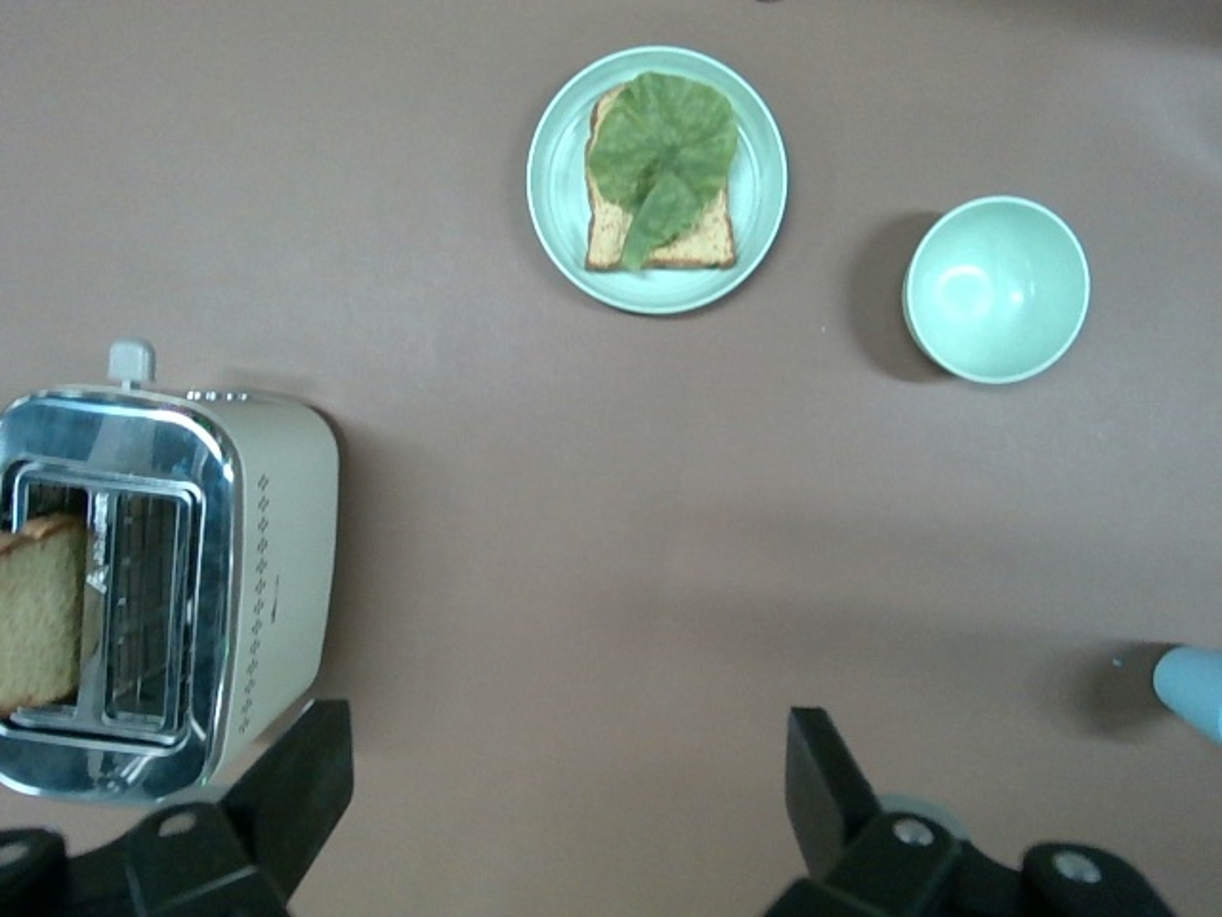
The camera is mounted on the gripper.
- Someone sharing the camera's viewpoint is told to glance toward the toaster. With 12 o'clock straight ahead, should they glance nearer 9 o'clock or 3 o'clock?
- 9 o'clock.
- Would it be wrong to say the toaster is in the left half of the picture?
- No.
